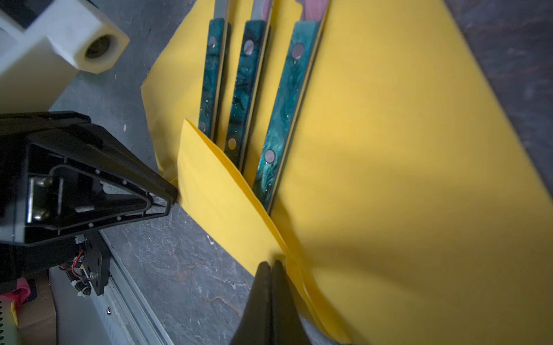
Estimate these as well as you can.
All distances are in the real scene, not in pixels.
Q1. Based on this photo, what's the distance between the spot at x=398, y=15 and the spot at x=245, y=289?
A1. approximately 0.149 m

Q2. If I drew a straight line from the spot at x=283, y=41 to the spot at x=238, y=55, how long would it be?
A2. approximately 0.030 m

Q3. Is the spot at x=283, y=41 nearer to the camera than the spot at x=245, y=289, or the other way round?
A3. the spot at x=283, y=41

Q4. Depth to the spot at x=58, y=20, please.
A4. approximately 0.100 m

